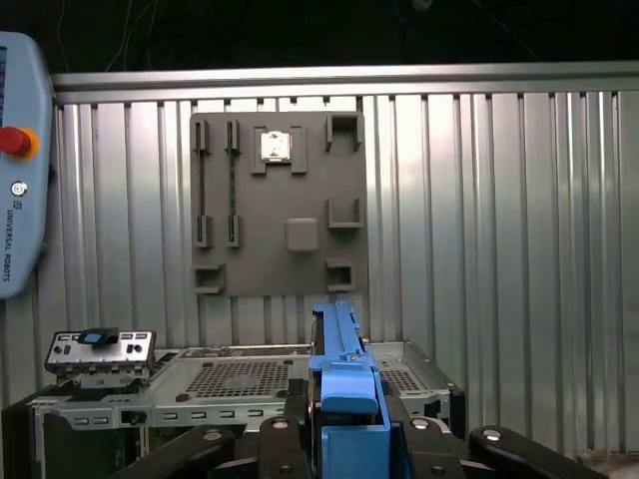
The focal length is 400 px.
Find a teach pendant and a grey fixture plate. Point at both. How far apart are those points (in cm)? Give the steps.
Teach pendant: at (20, 161), depth ≈ 43.2 cm
Grey fixture plate: at (280, 205), depth ≈ 46.7 cm
Offset across the image ≈ 28.8 cm
Depth offset = 46.7 - 43.2 = 3.5 cm
Total distance = √(offset across the image² + depth offset²) = √(28.8² + 3.5²) = 29.0 cm
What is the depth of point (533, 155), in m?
0.485
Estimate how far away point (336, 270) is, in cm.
45.2
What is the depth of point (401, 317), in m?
0.482
